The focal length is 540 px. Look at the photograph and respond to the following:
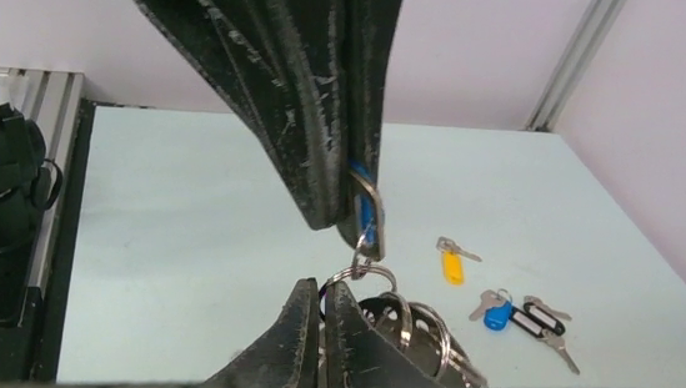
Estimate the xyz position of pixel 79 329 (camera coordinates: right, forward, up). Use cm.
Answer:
(-22.3, 43.8, -11.5)

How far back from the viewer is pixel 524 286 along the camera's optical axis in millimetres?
602

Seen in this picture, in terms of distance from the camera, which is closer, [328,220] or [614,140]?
[328,220]

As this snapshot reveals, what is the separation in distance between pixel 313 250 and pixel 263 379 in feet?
1.625

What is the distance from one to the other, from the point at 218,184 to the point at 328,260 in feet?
0.528

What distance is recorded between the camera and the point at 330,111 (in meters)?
0.114

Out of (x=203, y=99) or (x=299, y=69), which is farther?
(x=203, y=99)

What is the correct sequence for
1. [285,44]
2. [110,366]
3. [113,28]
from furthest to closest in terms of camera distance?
1. [113,28]
2. [110,366]
3. [285,44]

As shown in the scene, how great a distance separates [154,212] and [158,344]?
16.4cm

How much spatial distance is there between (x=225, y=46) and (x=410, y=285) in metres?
0.463

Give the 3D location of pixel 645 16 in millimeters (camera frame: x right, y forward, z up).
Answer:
(414, 763, 242)

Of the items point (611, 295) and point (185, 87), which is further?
point (185, 87)

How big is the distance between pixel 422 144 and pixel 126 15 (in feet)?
1.411

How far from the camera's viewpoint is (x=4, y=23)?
65.9 centimetres

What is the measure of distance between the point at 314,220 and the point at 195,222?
1.484 ft

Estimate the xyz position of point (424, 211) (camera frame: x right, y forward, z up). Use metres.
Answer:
(0.099, 0.665, -0.022)

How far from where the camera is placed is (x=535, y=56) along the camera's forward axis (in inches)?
34.20

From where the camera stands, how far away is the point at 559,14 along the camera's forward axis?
0.828m

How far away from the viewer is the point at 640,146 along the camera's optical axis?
759 mm

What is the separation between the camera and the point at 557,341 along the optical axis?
21.54 inches

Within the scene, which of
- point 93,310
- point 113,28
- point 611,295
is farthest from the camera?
point 113,28

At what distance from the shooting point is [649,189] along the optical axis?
74.1cm

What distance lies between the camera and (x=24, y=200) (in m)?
0.459
